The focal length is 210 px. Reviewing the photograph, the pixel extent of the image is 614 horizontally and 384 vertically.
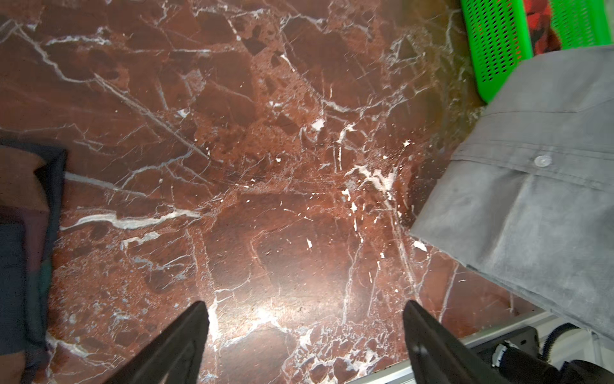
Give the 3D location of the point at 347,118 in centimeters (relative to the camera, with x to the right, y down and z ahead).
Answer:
(6.3, -10.2, 32.6)

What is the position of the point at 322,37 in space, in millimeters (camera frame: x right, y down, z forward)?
(26, -217, 326)

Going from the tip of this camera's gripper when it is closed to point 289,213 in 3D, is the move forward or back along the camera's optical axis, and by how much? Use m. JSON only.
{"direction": "forward", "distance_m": 0.192}

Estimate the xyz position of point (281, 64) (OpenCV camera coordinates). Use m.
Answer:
(-0.034, -0.166, 0.301)

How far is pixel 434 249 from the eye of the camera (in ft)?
1.17

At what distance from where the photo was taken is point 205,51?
27.2 centimetres

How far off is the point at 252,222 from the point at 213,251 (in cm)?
5.3

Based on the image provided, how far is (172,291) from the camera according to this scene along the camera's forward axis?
23.9cm

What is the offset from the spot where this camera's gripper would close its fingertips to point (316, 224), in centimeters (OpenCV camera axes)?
(1.5, -0.8, 20.2)

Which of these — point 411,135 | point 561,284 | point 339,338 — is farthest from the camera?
point 411,135

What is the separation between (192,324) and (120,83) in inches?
10.97

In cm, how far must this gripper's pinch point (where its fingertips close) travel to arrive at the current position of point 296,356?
23.2

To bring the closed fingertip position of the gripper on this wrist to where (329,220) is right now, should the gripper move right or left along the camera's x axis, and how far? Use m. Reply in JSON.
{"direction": "right", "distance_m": 0.034}

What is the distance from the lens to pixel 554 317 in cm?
42.9

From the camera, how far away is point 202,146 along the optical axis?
0.26m

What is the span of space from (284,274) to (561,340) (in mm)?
593

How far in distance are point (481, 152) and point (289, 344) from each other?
315mm

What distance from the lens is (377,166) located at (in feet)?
1.10

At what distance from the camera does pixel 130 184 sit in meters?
0.24

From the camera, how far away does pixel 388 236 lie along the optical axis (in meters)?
0.33

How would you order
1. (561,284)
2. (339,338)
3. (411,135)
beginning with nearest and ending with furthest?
(561,284) → (339,338) → (411,135)

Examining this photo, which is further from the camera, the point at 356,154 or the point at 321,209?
the point at 356,154

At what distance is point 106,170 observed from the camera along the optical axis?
230 mm

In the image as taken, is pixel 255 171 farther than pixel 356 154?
No

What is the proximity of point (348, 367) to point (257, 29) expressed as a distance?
1.472ft

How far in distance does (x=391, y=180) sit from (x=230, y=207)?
24.2cm

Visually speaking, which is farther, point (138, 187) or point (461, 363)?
point (138, 187)
